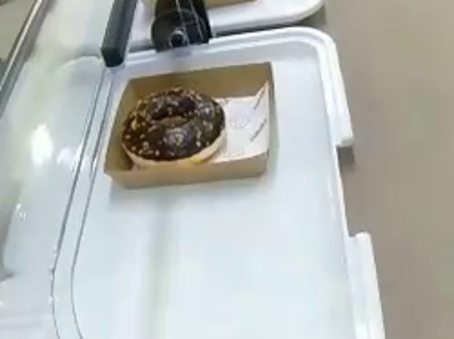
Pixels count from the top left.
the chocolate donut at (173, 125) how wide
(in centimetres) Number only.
9.0
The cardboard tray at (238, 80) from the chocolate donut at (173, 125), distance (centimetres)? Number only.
8.9
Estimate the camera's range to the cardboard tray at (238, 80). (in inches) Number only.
24.0
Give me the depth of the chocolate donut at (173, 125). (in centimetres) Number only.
57.0
